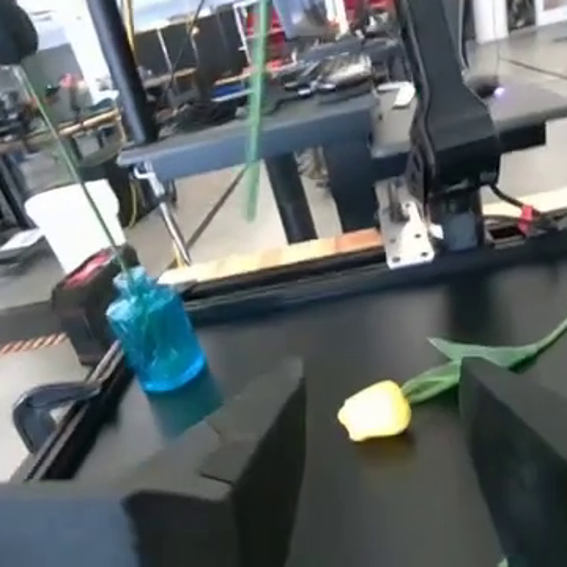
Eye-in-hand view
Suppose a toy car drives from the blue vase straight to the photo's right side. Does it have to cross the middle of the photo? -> Yes
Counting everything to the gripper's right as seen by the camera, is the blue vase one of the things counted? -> No
